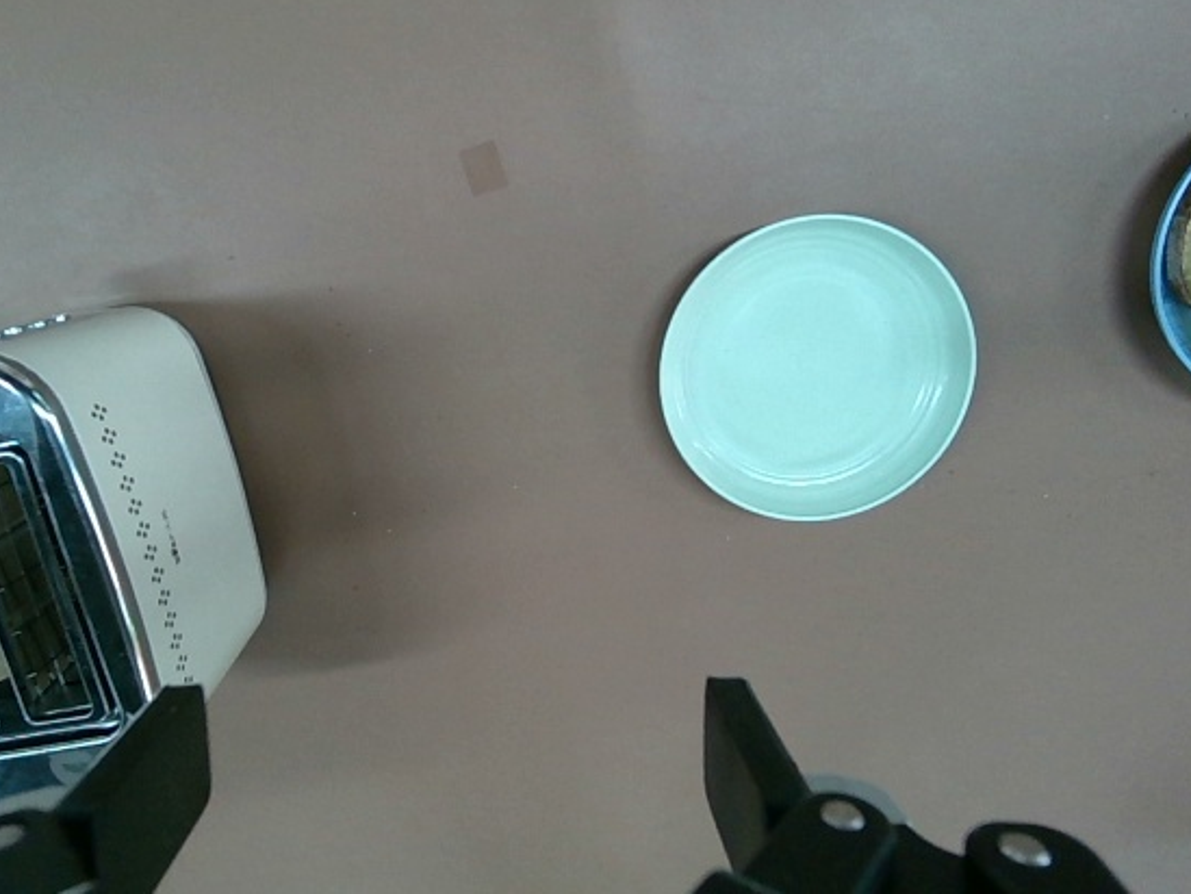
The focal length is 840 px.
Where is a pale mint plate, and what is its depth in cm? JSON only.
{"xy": [818, 350], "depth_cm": 54.7}
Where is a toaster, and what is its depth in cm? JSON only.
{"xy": [61, 439], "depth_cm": 39.7}
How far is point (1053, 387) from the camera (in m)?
0.552
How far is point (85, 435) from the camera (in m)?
0.413
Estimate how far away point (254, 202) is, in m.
0.547
